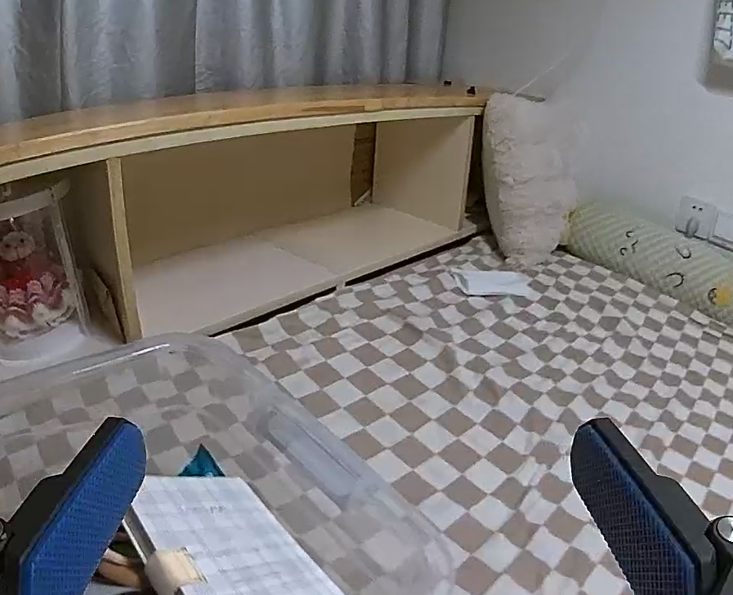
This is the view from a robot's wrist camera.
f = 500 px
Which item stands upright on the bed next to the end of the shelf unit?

A fluffy, pale pillow stands upright on the bed next to the end of the shelf unit.

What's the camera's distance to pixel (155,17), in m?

Estimated at 0.698 metres.

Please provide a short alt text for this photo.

A robotic gripper is positioned above a bed with a checkered cover, facing a low shelf unit and a grey curtain.

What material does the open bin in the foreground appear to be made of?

Clear plastic

